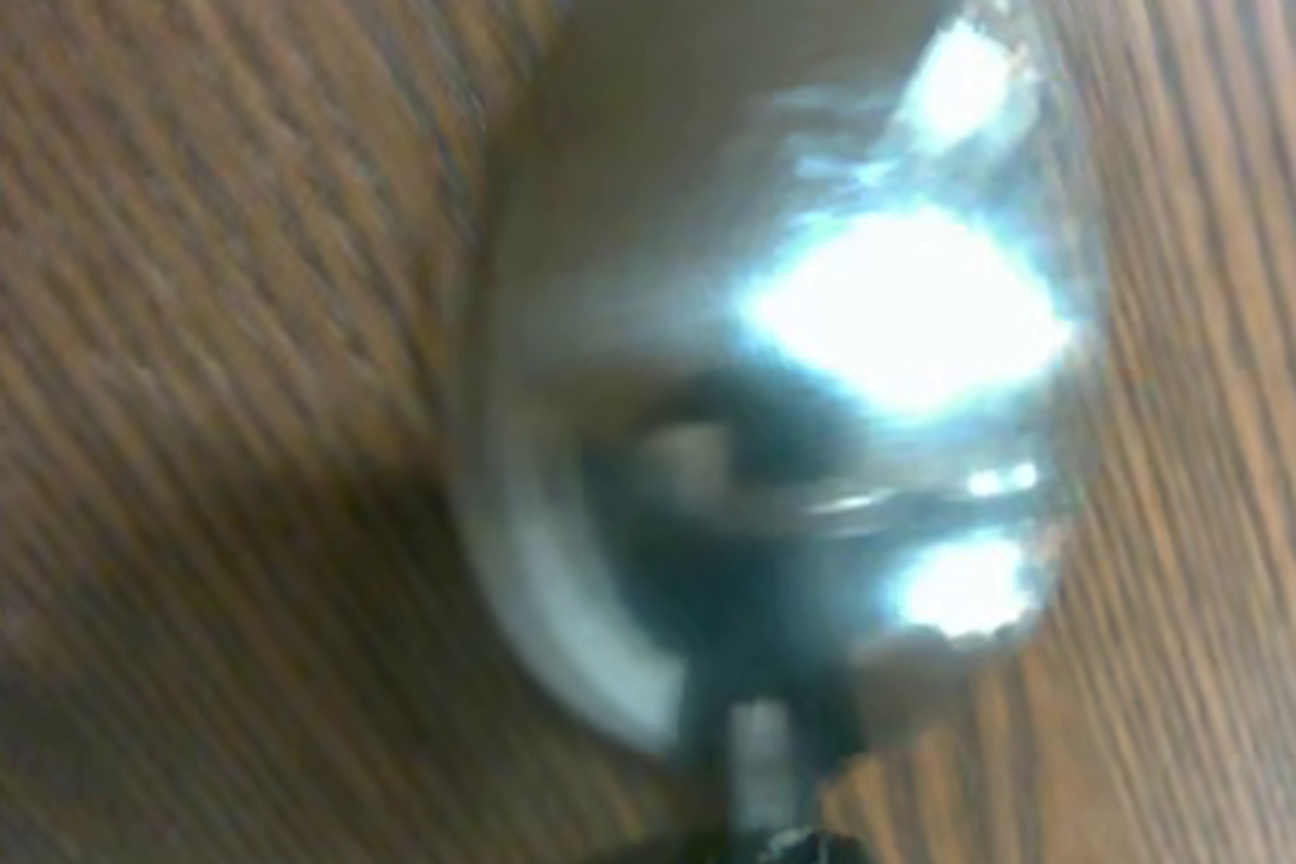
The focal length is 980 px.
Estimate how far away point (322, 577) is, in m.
0.084
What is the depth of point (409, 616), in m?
0.086
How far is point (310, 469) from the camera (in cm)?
8.1
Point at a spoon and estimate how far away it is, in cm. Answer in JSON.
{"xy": [784, 289], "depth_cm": 7.5}
